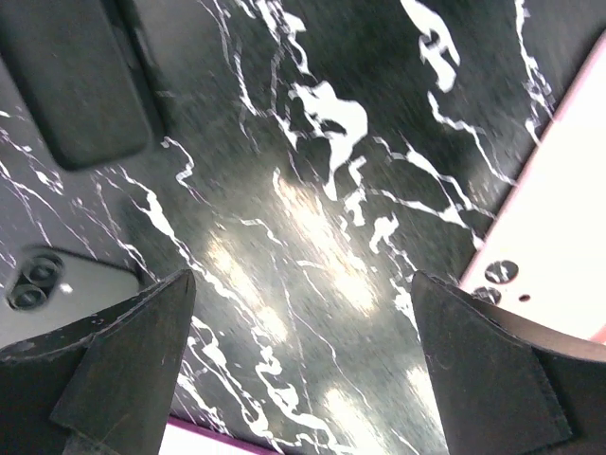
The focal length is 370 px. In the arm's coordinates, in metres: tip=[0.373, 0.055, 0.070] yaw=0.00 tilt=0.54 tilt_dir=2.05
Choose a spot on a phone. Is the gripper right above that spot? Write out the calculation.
Phone: pixel (63, 280)
Going straight down, the gripper lands at: (332, 225)
Gap right in the picture ≈ -0.193 m
Gap up in the picture ≈ -0.056 m
Picture right, in the arm's axes = (cos(yaw), sin(yaw)) = (cos(0.00), sin(0.00)) = (1.000, 0.000)
Picture up, in the arm's axes = (-sin(yaw), cos(yaw)) = (0.000, 1.000)
Move = gap right · picture right + gap up · picture up = -0.193 · (1.000, 0.000) + (-0.056) · (0.000, 1.000) = (-0.193, -0.056) m
Goal = tip + move = (0.373, 0.055) + (-0.193, -0.056) = (0.180, -0.001) m
Distance to move = √((-0.193)² + (-0.056)²) = 0.201 m
Lined up (within 0.02 m)? 0.201 ≥ 0.02, so no
